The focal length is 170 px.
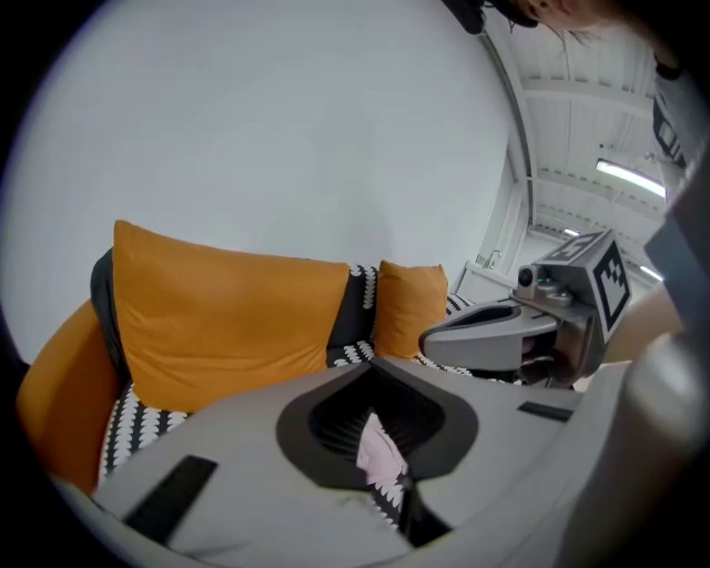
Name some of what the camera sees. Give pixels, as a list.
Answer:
- cloth [382,453]

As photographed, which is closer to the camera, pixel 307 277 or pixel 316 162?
pixel 307 277

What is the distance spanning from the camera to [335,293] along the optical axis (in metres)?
0.411

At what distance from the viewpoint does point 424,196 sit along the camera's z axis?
0.753m

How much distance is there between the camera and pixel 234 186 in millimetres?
343

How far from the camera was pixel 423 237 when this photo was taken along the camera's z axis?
861 mm

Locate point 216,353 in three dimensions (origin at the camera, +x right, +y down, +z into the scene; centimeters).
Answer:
(-26.6, 13.4, 24.0)

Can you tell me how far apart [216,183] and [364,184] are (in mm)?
460

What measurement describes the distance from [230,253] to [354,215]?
425 millimetres

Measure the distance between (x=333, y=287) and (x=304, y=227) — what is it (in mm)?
234

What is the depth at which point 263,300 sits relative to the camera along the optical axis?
0.967ft

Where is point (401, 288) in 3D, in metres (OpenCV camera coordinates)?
(0.132, 0.026, 0.540)

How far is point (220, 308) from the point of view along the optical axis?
0.239 meters

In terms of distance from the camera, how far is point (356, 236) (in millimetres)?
624

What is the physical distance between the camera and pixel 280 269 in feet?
1.076

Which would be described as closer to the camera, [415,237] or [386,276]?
[386,276]

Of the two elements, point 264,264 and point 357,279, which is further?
point 357,279

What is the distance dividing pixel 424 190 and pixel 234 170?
30.47 inches
